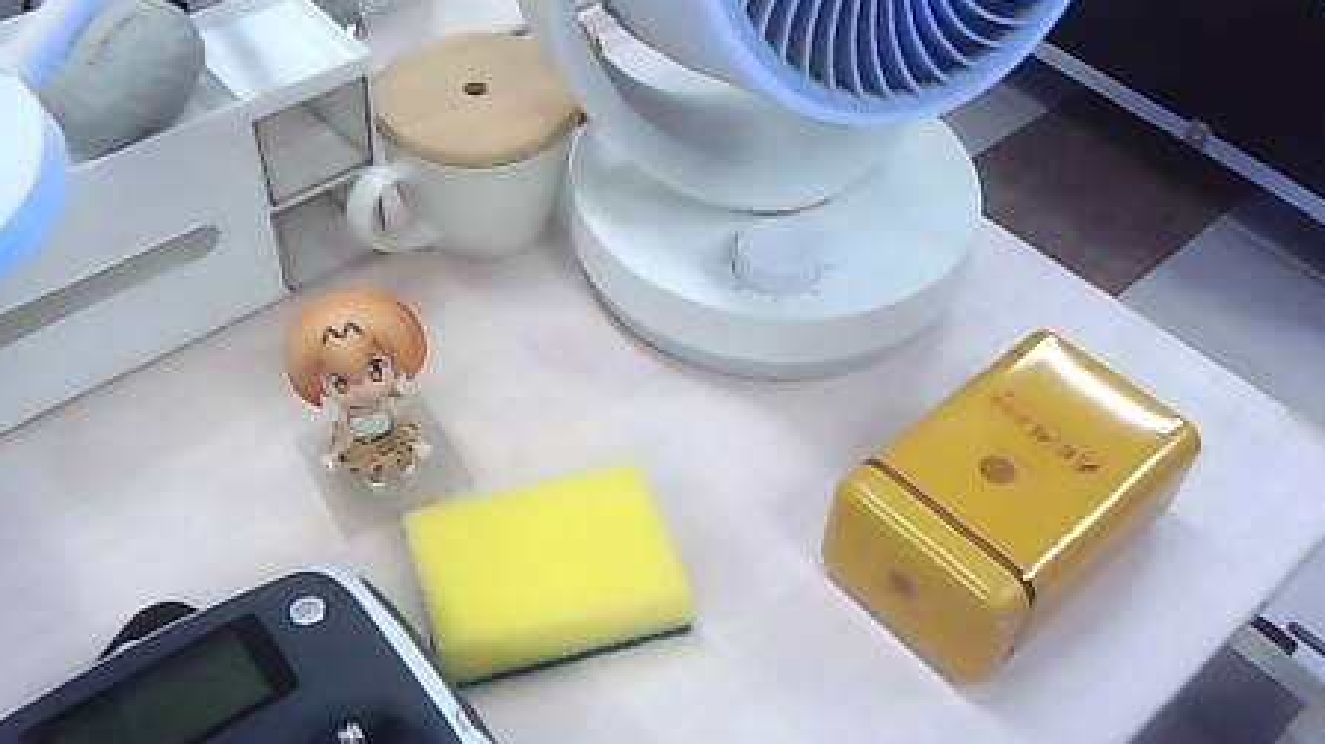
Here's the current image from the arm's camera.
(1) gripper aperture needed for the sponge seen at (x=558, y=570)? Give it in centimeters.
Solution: Roughly 9.8 cm
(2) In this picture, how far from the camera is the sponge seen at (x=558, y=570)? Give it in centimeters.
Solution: Roughly 53.0 cm
